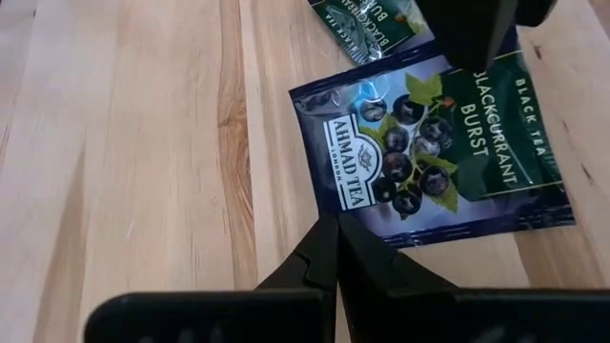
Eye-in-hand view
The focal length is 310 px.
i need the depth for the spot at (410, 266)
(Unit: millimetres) The spot at (410, 266) sits about 68 mm away.
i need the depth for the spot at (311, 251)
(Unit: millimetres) The spot at (311, 251) sits about 75 mm away.
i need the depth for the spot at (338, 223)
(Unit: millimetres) The spot at (338, 223) sits about 94 mm away.
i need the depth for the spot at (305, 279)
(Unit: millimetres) The spot at (305, 279) sits about 61 mm away.
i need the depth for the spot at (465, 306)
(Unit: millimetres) The spot at (465, 306) sits about 35 mm away.
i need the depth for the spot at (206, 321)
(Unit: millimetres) The spot at (206, 321) sits about 35 mm away.
